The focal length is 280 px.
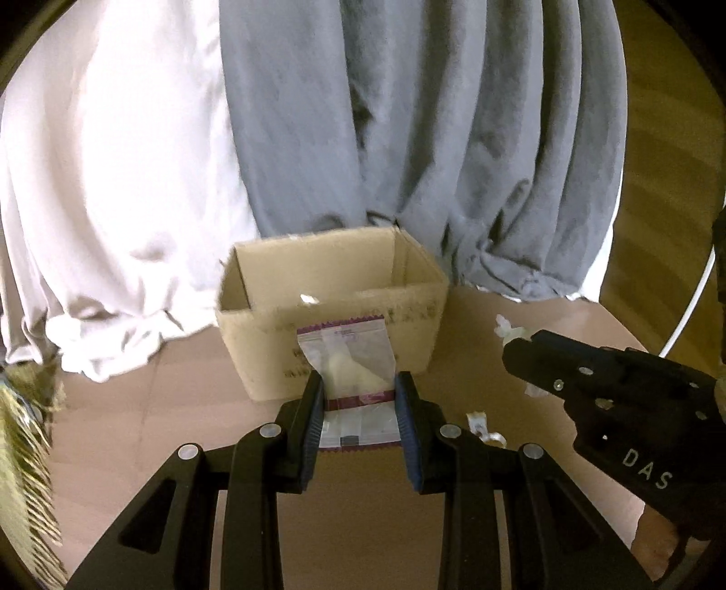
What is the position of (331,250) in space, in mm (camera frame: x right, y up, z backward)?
(-41, 77, -378)

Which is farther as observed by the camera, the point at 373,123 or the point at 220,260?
the point at 220,260

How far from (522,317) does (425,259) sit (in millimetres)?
276

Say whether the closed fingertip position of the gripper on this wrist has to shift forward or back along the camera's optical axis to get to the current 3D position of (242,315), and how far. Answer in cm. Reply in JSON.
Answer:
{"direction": "forward", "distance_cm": 10.4}

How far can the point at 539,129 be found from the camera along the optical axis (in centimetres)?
30.8

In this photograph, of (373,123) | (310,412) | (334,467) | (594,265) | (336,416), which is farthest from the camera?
(594,265)

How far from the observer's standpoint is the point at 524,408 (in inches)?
12.30

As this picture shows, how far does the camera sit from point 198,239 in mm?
312

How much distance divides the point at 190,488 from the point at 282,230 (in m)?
0.388

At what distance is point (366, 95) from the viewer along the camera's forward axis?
0.885ft

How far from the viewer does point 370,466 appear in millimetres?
264

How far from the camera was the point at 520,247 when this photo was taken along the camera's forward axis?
471 mm

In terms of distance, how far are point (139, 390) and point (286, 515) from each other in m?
0.292

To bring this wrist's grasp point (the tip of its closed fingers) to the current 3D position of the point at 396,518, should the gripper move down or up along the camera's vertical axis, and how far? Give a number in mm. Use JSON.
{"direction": "down", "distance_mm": 172}

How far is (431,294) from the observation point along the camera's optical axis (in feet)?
0.901

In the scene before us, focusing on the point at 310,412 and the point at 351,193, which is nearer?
the point at 310,412

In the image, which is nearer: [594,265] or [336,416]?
[336,416]

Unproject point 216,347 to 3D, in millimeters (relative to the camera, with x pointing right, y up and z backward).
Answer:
(-228, -63, -398)

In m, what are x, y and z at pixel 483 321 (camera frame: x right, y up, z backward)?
(0.212, -0.024, -0.454)

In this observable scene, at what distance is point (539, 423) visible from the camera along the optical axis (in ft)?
0.956

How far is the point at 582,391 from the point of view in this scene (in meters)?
0.084

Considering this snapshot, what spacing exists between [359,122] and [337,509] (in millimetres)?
434

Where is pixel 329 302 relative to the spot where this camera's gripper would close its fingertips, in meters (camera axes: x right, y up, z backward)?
(-0.028, 0.039, -0.120)

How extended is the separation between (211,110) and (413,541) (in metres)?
0.515

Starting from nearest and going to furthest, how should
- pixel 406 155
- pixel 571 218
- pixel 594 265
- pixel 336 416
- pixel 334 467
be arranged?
pixel 336 416
pixel 334 467
pixel 406 155
pixel 571 218
pixel 594 265

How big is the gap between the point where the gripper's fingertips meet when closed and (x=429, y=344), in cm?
21.3

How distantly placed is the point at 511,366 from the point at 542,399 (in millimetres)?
279
